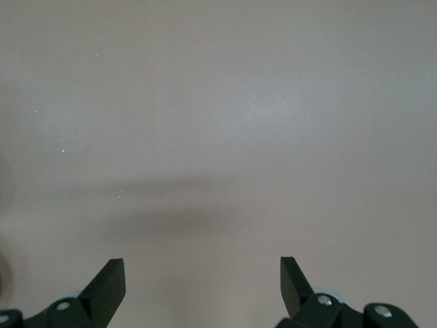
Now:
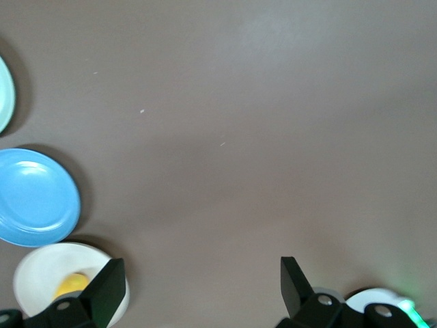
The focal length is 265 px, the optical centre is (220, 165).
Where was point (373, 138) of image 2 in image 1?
[245, 229]
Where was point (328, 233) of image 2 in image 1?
[190, 301]
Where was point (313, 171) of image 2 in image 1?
[187, 241]
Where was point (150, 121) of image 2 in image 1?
[65, 159]
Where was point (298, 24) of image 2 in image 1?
[200, 121]
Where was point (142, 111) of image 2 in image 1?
[62, 148]
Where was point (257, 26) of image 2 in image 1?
[168, 113]
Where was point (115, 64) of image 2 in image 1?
[52, 107]
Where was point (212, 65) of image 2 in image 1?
[126, 131]
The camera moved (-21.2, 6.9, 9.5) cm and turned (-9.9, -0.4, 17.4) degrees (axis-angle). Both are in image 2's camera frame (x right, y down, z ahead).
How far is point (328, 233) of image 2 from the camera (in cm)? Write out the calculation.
In image 1: (190, 301)
Lens distortion: small
Without the rotation = (190, 301) rotated by (9.9, 0.4, -17.4) degrees = (226, 250)
Shift in x = 226 − 328 = -102 px
Pixels from centre = 226 − 220 = 6 px
Depth = (focal length × move right − pixels from centre × move ahead) / shift = (265 × (-21.2) − 6 × 9.5) / (-102) = (-5618 − 57) / (-102) = -5675 / (-102) = 55.6 cm
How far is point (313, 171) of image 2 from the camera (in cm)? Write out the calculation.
In image 1: (187, 241)
Lens distortion: small
Without the rotation = (187, 241) rotated by (9.9, 0.4, -17.4) degrees = (207, 200)
Shift in x = 207 − 313 = -106 px
Pixels from centre = 207 − 220 = -13 px
Depth = (focal length × move right − pixels from centre × move ahead) / shift = (265 × (-21.2) − (-13) × 9.5) / (-106) = (-5618 − (-123.5)) / (-106) = -5494.5 / (-106) = 51.8 cm
